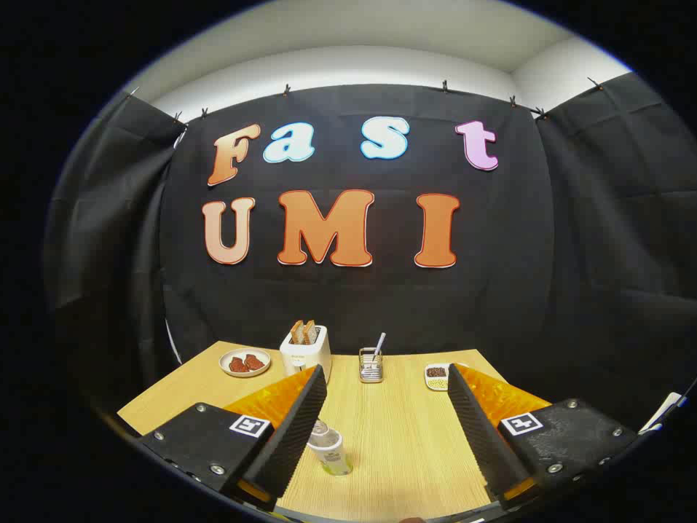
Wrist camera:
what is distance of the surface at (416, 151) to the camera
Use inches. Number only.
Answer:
30.4
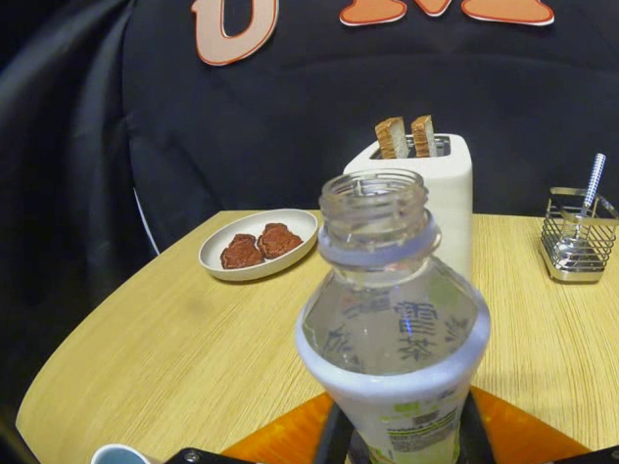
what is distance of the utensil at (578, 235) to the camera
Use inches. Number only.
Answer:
10.1
